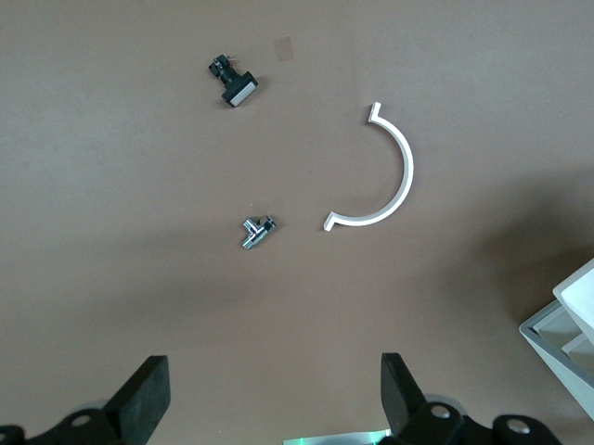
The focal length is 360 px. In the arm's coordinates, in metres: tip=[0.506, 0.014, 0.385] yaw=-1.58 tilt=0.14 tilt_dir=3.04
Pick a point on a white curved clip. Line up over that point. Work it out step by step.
White curved clip: pixel (335, 218)
Going straight down, the gripper lands at: (296, 209)
Gap right in the picture ~ 0.057 m
Gap up in the picture ~ -0.010 m
Picture right, in the arm's axes = (cos(yaw), sin(yaw)) = (cos(-1.58), sin(-1.58)) = (-0.009, -1.000)
Picture up, in the arm's axes = (-sin(yaw), cos(yaw)) = (1.000, -0.009)
Move = gap right * picture right + gap up * picture up = 0.057 * (-0.009, -1.000) + (-0.010) * (1.000, -0.009) = (-0.011, -0.057) m
New position = tip + move = (0.506, 0.014) + (-0.011, -0.057) = (0.495, -0.043) m
Length of the move = sqrt((-0.011)**2 + (-0.057)**2) = 0.058 m
Already lined up (within 0.02 m)? 0.058 >= 0.02, so no
